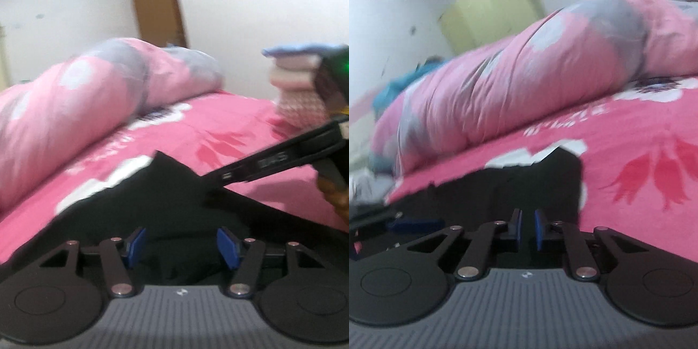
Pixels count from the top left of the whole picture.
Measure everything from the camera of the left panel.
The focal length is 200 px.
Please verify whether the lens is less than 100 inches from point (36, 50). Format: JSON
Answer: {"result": true}
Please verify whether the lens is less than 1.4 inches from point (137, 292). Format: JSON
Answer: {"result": false}
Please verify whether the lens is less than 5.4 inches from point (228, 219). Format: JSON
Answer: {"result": false}
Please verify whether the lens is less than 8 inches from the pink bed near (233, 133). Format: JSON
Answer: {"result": false}
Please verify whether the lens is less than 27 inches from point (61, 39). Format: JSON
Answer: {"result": false}
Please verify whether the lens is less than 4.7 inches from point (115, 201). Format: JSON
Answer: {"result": false}
